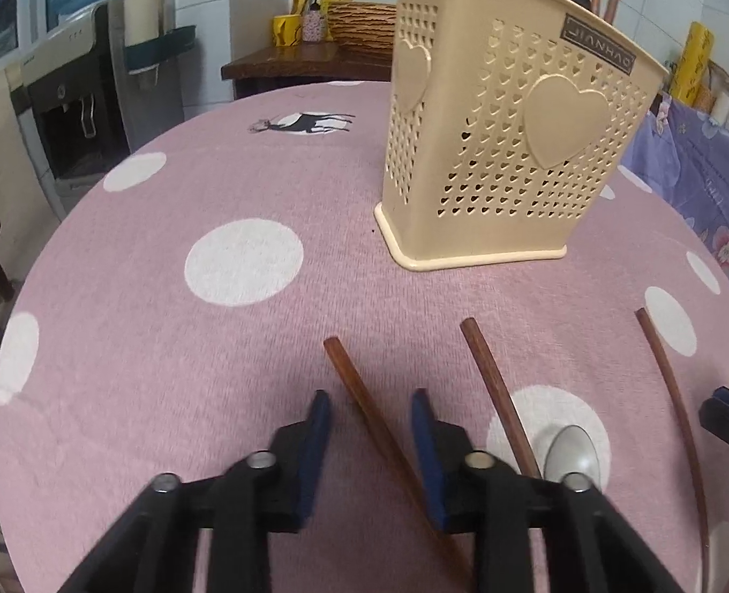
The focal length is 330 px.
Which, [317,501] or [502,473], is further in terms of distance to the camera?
[317,501]

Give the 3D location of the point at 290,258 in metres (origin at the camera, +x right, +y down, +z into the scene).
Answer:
(-0.041, -0.022, 0.179)

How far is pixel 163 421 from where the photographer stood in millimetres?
115

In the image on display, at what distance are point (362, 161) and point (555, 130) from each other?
169 mm

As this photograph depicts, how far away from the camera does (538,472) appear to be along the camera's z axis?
10.8cm

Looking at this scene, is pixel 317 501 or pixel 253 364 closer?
pixel 317 501

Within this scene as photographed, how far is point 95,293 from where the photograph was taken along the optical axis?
0.153 m

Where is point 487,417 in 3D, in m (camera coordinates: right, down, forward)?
(0.053, 0.052, 0.129)

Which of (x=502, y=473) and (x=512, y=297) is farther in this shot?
(x=512, y=297)

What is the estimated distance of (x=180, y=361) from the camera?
5.28 inches

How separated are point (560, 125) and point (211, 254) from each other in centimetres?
19.7

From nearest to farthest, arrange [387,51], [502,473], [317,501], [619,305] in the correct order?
[502,473] → [317,501] → [619,305] → [387,51]

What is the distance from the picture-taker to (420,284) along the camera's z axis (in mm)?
175

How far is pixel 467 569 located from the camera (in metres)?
0.087

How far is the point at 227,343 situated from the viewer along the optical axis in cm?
14.3

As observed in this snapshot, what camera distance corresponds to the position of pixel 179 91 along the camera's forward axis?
2.155 feet

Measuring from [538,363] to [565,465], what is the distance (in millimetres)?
57

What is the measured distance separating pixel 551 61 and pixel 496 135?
4.3 centimetres

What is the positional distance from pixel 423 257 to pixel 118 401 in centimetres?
17.4

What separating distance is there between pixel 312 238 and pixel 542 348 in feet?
0.471

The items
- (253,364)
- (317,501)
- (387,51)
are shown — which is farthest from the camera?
(387,51)

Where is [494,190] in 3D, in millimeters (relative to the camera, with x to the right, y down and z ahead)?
(64, -54, 149)

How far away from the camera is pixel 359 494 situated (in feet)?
0.349
